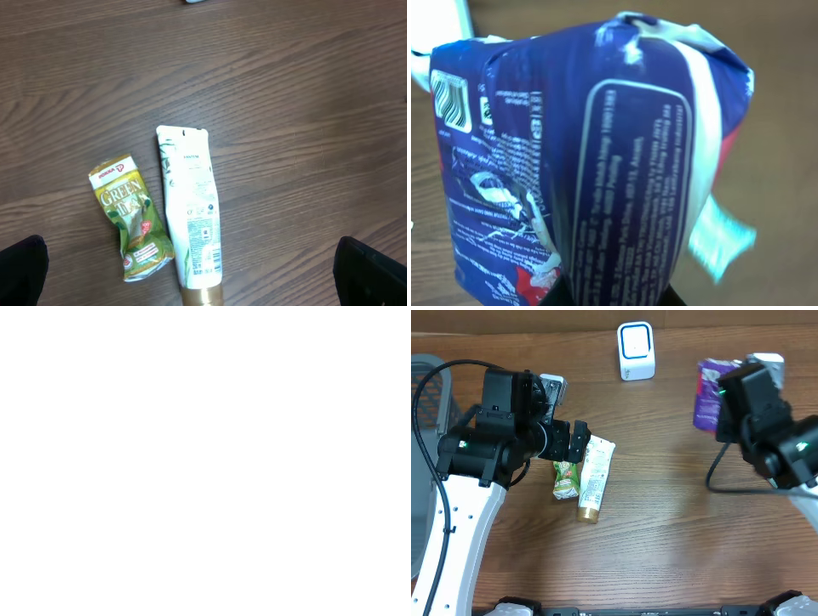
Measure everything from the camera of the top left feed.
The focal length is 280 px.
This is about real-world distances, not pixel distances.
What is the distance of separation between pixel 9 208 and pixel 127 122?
0.574 ft

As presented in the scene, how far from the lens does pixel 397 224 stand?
402mm

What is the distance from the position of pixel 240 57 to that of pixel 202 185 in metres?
0.20

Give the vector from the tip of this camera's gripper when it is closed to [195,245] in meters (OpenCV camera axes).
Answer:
(-0.003, 0.069, 0.211)

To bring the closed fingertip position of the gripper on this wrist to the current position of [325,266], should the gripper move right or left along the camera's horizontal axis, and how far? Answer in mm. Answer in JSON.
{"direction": "right", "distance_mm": 47}

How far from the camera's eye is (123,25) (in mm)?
371

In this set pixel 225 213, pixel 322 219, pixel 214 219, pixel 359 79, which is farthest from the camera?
pixel 359 79

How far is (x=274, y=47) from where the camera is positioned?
0.41 m

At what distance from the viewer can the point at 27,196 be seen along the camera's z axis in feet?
1.04

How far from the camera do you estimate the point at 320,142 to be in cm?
39.9

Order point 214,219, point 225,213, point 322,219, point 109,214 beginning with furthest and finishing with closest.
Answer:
1. point 322,219
2. point 225,213
3. point 214,219
4. point 109,214

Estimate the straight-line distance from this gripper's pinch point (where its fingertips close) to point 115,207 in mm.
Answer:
217

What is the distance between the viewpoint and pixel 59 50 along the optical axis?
0.35 meters

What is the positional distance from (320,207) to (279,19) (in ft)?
0.92

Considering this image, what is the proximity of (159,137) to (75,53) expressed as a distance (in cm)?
16.7

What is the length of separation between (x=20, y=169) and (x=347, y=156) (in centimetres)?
43.5

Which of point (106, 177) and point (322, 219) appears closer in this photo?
point (106, 177)

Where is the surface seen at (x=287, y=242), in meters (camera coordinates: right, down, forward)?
(0.111, 0.117, 0.369)

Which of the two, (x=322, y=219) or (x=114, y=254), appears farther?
(x=322, y=219)

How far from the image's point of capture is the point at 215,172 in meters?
0.36

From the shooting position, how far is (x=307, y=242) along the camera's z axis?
37.4 centimetres

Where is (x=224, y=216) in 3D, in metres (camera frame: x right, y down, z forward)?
(0.026, 0.083, 0.358)

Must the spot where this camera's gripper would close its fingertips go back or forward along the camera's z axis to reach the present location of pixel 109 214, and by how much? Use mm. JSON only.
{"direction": "forward", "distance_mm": 197}

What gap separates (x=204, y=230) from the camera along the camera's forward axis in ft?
1.02

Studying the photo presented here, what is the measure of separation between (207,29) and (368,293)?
0.39 m

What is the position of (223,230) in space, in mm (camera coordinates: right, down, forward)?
(25, 100, 355)
